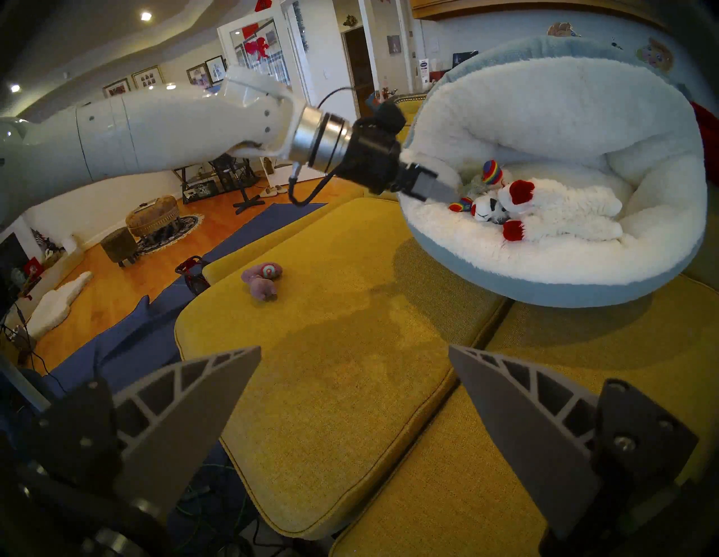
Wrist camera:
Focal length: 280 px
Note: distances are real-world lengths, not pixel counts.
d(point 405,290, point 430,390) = 7.0 inches
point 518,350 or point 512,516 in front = point 512,516
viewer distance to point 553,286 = 12.0 inches
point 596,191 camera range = 11.5 inches
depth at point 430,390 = 14.5 inches
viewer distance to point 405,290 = 19.0 inches
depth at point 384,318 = 17.6 inches
